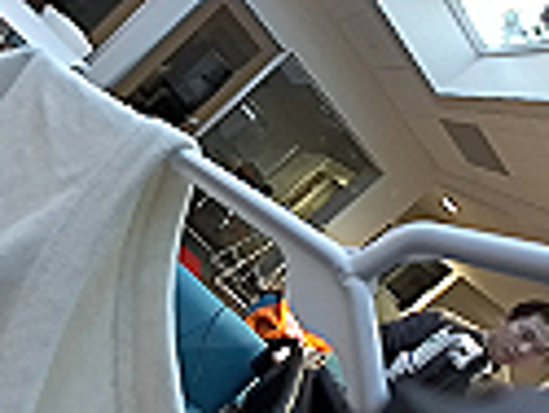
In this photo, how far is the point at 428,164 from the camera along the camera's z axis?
164.74 inches

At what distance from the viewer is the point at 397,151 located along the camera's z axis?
415.3 centimetres

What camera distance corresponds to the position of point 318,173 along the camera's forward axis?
166.01 inches

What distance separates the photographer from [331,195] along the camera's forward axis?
422.2 cm

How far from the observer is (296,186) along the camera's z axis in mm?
4223

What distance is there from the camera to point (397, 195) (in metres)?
4.20

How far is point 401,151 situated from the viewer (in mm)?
4155

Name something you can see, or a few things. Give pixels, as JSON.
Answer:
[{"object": "hanger", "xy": [344, 270]}, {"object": "person", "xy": [476, 353]}, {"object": "T-shirt", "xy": [24, 243]}]
